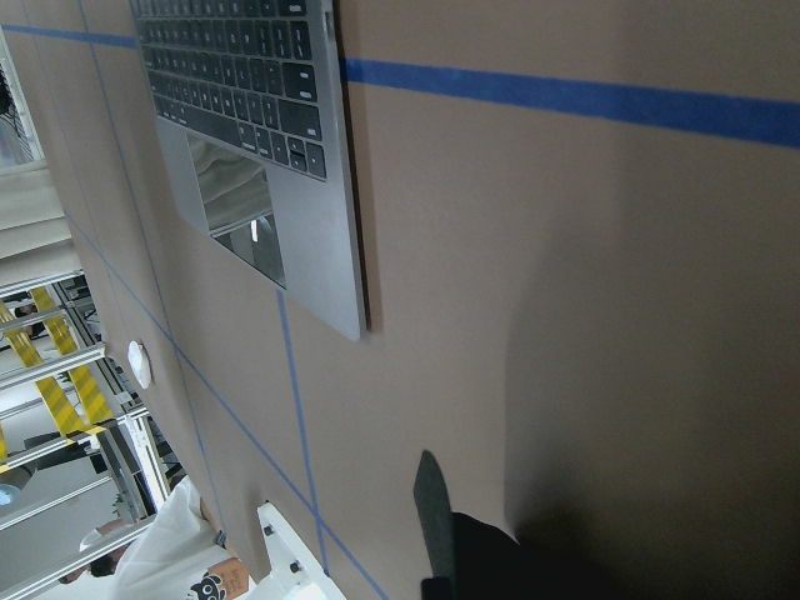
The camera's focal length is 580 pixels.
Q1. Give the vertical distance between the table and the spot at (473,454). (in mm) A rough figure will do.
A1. approximately 0 mm

